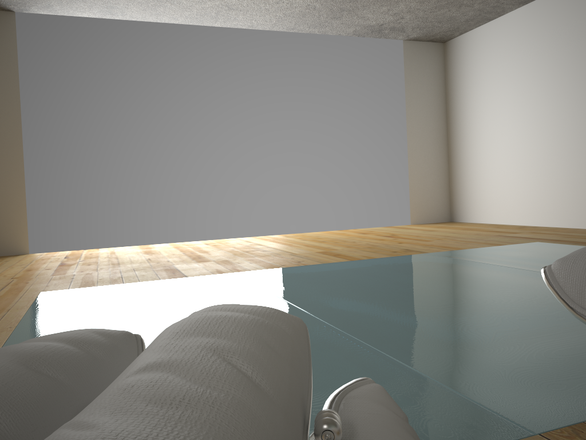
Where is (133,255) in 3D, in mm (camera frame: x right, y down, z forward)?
(-1447, 456, 4588)

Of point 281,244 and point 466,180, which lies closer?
point 281,244

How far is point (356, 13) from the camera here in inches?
222

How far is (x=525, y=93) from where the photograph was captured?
5669 millimetres

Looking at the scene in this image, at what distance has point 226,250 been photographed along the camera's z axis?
183 inches

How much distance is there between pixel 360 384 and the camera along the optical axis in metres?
0.48

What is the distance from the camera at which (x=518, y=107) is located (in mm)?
5783

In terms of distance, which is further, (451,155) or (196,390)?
(451,155)

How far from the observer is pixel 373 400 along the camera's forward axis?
0.44 m

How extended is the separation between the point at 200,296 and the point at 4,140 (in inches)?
146

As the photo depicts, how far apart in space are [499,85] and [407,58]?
1.29 m

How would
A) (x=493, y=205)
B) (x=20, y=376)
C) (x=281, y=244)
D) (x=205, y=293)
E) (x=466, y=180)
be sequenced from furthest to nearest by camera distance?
(x=466, y=180), (x=493, y=205), (x=281, y=244), (x=205, y=293), (x=20, y=376)

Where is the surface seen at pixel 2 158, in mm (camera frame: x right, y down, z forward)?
(-2910, -458, 5083)

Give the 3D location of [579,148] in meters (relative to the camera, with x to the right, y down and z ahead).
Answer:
(2.87, -0.57, 5.07)

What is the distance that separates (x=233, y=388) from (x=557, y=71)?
5.91 metres

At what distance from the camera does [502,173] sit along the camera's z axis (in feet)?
19.9

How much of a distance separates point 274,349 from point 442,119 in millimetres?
7011

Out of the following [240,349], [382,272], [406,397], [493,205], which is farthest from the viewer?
[493,205]

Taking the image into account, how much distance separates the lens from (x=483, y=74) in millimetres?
6265

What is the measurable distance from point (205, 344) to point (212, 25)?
19.5ft

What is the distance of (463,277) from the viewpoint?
2.70 m

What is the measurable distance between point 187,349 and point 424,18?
246 inches

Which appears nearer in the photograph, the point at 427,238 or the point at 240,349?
the point at 240,349
